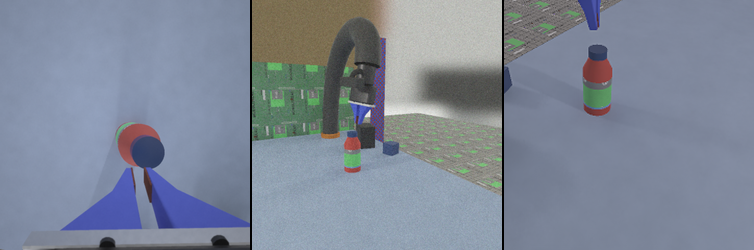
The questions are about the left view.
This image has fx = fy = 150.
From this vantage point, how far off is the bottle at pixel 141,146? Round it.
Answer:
0.13 metres
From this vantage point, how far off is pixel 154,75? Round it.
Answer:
0.25 metres
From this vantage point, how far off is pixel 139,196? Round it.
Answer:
0.26 metres
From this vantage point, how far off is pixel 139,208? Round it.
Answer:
0.26 metres
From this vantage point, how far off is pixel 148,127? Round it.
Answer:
0.17 metres
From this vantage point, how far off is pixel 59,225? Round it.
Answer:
0.24 metres
